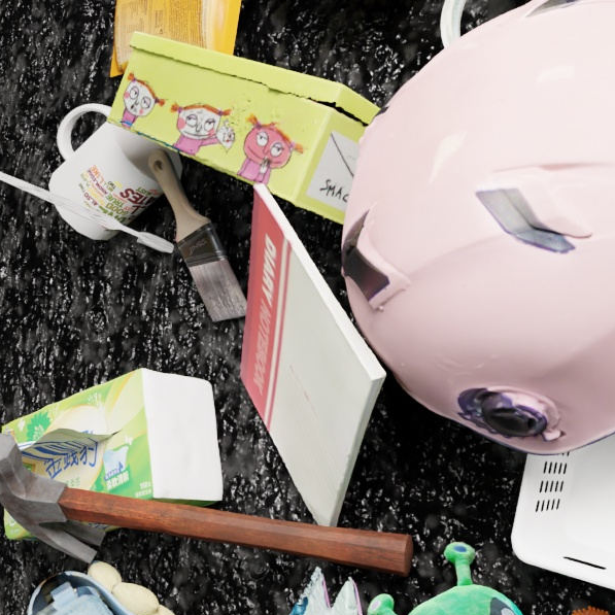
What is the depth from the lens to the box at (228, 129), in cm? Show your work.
Edge pixels: (119, 84), (357, 158)
True size parallel to the image plane ≈ 17.8 cm
Size in the image = √((357 − 119)² + (158 − 84)²) = 249 px
Focal length ≈ 950 px
Depth = focal length × true size ÷ size in the image = 950 × 17.8 ÷ 249 = 67.9 cm
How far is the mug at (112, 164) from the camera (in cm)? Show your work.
Edge pixels: (103, 104), (103, 240)
True size parallel to the image plane ≈ 11.8 cm
Size in the image = 240 − 104 = 136 px
Depth = focal length × true size ÷ size in the image = 950 × 11.8 ÷ 136 = 82.4 cm
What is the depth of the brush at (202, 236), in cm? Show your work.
Edge pixels: (156, 150), (231, 318)
True size parallel to the image plane ≈ 14.7 cm
Size in the image = √((231 − 156)² + (318 − 150)²) = 184 px
Depth = focal length × true size ÷ size in the image = 950 × 14.7 ÷ 184 = 75.9 cm
